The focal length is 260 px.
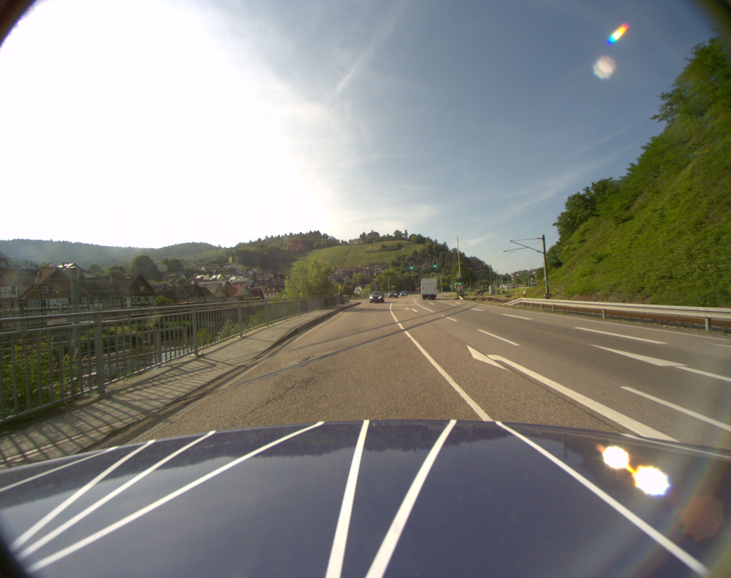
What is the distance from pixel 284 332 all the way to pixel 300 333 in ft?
2.61

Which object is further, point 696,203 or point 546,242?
point 546,242

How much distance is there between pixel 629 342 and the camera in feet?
25.0

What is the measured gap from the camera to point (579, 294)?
77.8 ft

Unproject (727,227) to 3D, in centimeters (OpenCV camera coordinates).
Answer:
(2158, -386, 1537)

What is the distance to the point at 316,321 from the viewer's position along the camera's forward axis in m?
14.0

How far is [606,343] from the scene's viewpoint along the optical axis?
7.64 meters

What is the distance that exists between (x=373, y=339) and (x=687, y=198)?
29.9m

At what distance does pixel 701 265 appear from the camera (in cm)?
1428

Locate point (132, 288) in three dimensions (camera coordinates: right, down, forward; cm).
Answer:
(-5931, -99, 6501)

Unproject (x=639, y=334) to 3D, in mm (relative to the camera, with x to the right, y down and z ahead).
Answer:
(9485, 1483, 8941)

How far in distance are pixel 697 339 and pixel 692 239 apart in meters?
17.1

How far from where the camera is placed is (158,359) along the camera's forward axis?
229 inches

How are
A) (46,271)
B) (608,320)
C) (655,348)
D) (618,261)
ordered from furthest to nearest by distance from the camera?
1. (46,271)
2. (618,261)
3. (608,320)
4. (655,348)

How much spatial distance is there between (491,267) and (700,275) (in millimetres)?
50685

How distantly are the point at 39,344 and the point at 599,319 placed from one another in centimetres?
1974

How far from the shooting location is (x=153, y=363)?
5890 mm

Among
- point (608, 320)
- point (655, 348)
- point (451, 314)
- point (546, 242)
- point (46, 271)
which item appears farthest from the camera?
point (46, 271)

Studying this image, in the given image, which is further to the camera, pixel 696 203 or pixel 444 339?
pixel 696 203

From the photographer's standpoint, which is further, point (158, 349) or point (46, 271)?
point (46, 271)

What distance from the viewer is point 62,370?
3.82 metres

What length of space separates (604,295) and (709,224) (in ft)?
22.8

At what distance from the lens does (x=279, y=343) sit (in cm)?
850
